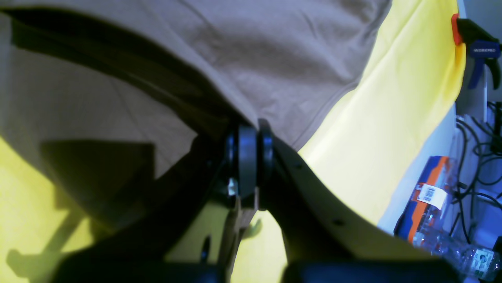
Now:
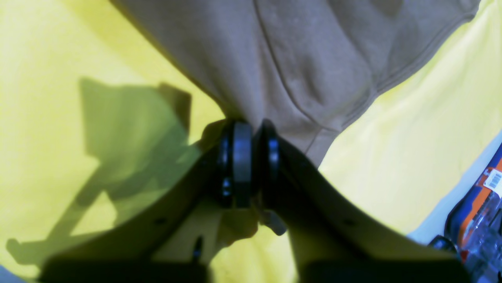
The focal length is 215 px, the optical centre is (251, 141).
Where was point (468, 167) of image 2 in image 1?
[398, 188]
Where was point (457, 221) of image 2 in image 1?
[403, 235]
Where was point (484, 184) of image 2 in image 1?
[419, 199]
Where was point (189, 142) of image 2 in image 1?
hidden
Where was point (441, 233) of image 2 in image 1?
hidden
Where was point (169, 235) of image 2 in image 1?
on the gripper
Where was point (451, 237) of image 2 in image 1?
hidden
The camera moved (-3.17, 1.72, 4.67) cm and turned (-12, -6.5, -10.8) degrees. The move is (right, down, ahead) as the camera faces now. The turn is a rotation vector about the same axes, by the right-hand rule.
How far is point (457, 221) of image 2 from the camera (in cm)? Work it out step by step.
Match in image 1: (403, 235)
Lens distortion: small
Without the rotation = (403, 235) rotated by (12, 6.5, 10.8) degrees = (411, 219)
Parallax in x = 411 - 457 = -46 px
Pixels from centre = 411 - 251 = 160 px
Depth = (focal length * move right - pixels from centre * move ahead) / parallax = (215 * (-3.17) - 160 * 4.67) / (-46) = (-681.55 - 747.2) / (-46) = -1428.75 / (-46) = 31.1 cm
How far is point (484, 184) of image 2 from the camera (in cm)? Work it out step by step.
Match in image 1: (419, 199)
Lens distortion: too large to triangulate
Depth ~ 33.4 cm
